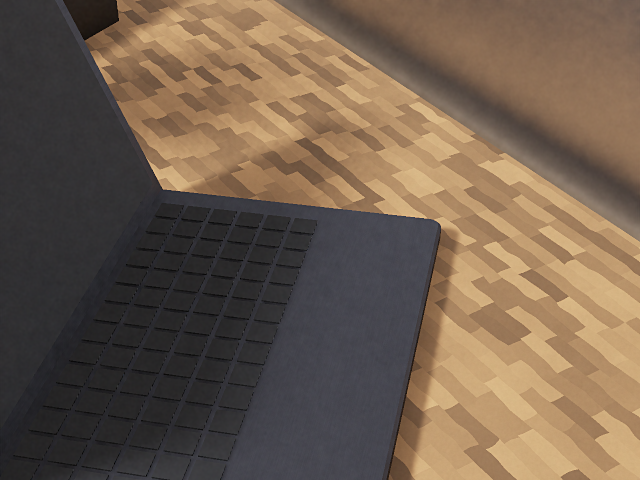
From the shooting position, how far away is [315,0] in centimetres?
108.5

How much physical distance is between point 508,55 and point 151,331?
36.8 centimetres

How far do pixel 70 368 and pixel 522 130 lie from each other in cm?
41.3

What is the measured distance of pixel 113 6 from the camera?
1.048 m

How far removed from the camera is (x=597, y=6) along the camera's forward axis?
76.5 cm

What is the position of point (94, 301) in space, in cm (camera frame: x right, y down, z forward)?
(-13.9, 3.8, 69.5)

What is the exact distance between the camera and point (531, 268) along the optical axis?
73.9cm

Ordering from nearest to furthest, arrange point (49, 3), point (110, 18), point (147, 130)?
point (49, 3), point (147, 130), point (110, 18)

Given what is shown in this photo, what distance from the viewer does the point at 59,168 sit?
27.13 inches

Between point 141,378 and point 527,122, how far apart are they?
15.31 inches

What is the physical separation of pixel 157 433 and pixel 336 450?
0.316ft

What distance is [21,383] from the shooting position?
616 millimetres

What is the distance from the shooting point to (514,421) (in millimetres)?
624

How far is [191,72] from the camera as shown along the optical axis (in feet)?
3.193

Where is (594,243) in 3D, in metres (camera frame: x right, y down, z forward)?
(0.186, 0.002, 0.762)

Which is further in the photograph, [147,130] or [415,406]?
[147,130]

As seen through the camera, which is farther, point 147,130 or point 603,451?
point 147,130
